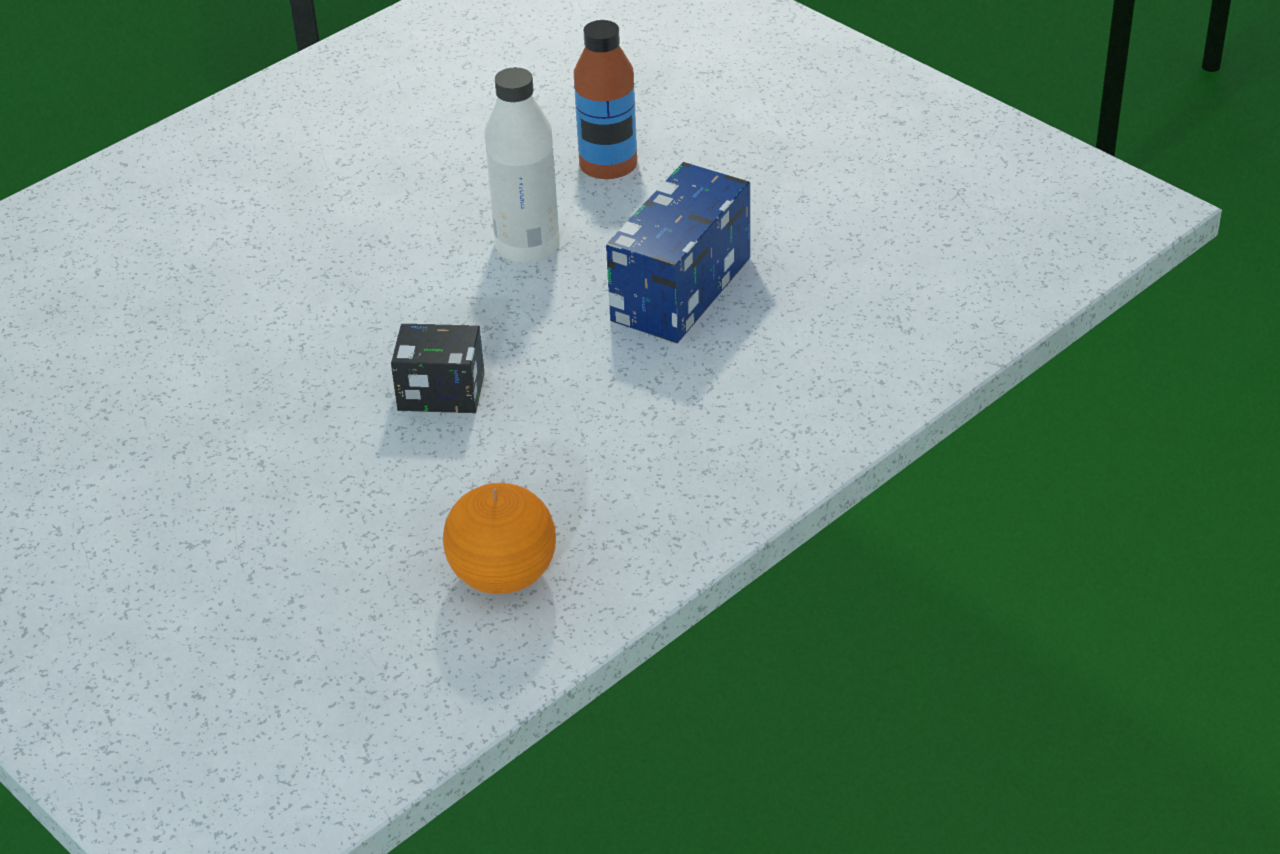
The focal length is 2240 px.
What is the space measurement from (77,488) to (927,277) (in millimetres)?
685

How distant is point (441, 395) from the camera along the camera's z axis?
1687 mm

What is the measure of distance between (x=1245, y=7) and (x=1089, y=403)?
3.361ft

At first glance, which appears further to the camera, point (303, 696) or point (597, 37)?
point (597, 37)

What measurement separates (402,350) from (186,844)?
43.6cm

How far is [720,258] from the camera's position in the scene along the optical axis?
177.3cm

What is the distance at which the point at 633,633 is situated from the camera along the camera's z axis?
1523 mm

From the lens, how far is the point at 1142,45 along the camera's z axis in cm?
351.1

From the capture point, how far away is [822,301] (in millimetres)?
1784

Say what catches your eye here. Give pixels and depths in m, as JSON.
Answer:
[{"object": "bottle", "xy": [521, 171], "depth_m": 1.774}]

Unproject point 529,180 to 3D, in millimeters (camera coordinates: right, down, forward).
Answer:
(-88, -196, 1782)

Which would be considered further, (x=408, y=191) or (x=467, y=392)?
(x=408, y=191)

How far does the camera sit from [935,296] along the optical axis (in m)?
1.784

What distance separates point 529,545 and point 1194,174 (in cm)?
200.0

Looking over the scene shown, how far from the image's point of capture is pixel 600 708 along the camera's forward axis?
253.0cm

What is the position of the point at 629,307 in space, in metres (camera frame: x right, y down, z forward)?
(-0.008, -0.094, 1.752)

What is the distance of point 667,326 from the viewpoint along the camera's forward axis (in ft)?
5.721

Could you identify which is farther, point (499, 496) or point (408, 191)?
point (408, 191)
